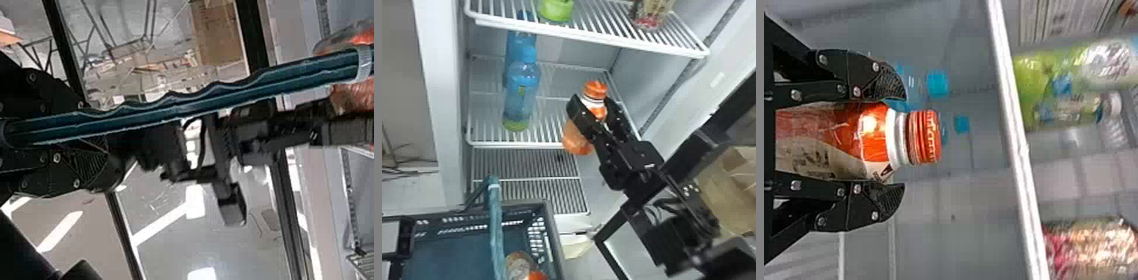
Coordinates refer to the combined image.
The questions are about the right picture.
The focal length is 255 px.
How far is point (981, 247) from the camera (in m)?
0.533
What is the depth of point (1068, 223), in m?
0.260
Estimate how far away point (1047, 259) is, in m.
0.239
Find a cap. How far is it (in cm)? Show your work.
Pixel: (925, 137)
Edge pixels: (906, 137), (939, 135)
Size in the image = √((939 - 906)² + (137 - 135)²) = 33 px
Actual size ≈ 2.1 cm
Distance from the camera = focal length × actual size / size in the image = 255 × 2.1 / 33 = 16.2 cm
